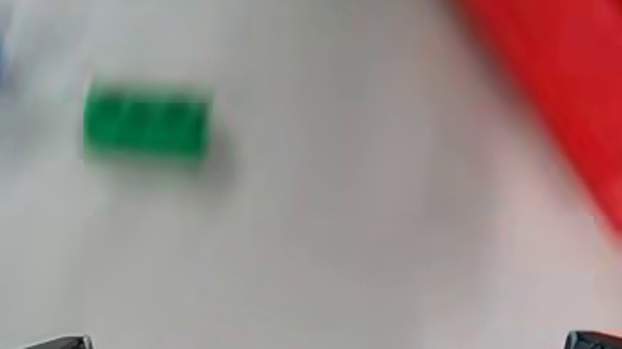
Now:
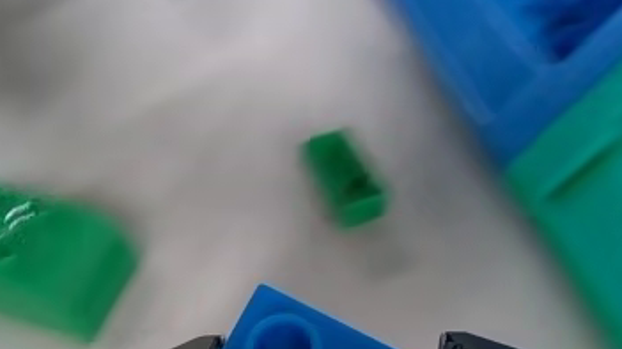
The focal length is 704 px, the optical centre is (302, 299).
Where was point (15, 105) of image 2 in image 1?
out of view
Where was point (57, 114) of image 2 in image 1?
out of view
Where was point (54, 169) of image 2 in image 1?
out of view
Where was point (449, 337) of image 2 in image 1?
on the gripper
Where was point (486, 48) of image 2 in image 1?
out of view
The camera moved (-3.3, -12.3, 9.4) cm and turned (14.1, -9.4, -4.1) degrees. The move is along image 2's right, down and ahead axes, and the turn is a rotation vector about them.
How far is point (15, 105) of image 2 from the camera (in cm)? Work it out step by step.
Same point in image 1: out of view, so can't triangulate
Depth: about 25.1 cm
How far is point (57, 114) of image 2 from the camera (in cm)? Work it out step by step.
Same point in image 1: out of view, so can't triangulate
Depth: about 25.0 cm
